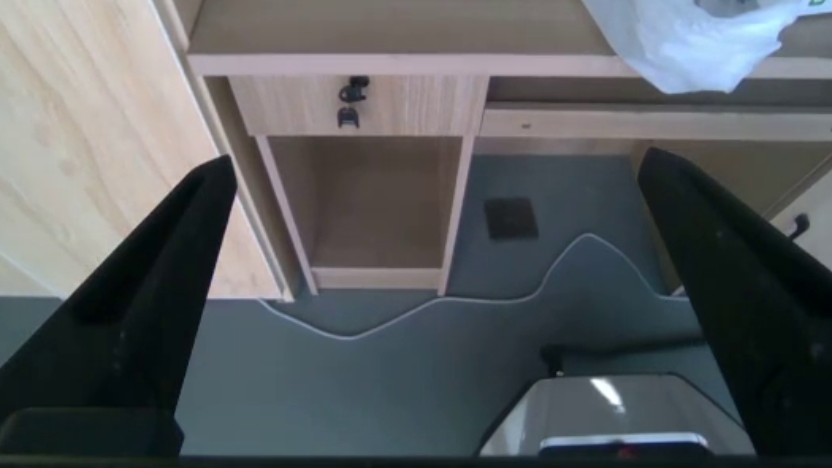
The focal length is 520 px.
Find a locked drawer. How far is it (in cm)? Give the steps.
Pixel: (412, 105)
Opposite edges: (240, 106), (482, 106)
Size in pixels = 482 - 240 = 242 px
Physical size ~ 29.5 cm
Depth = focal length * physical size / size in pixels = 520 * 29.5 / 242 = 63.4 cm
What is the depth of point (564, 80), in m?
0.65
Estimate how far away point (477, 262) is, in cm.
120.9
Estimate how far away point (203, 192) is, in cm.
11.4
